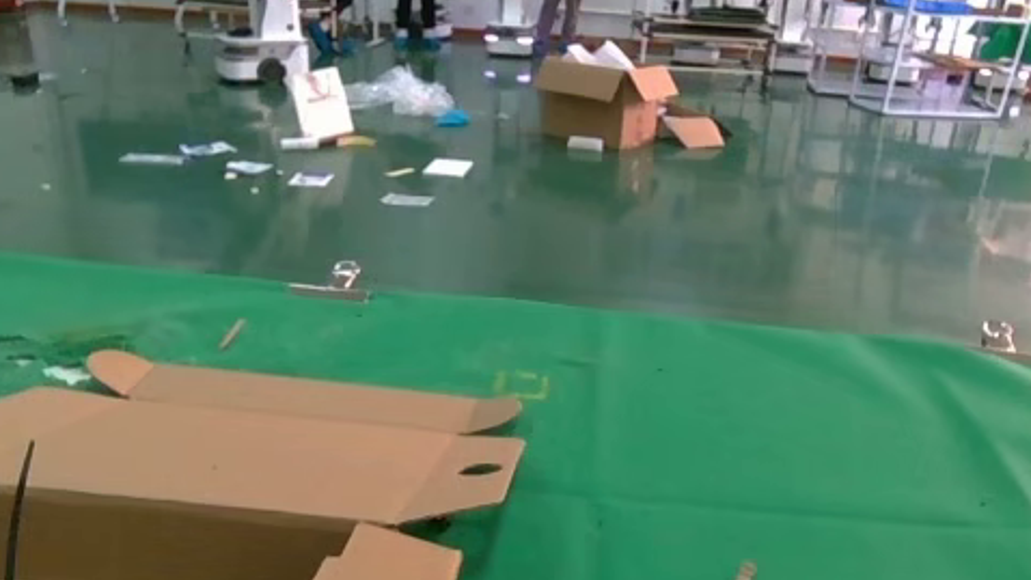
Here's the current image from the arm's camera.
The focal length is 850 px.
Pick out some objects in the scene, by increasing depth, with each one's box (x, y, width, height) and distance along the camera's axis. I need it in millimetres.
1. white paper sheet: [423, 157, 52, 22], 3939 mm
2. large cardboard carton: [535, 58, 142, 91], 4282 mm
3. clear plastic bag: [345, 67, 110, 49], 4860 mm

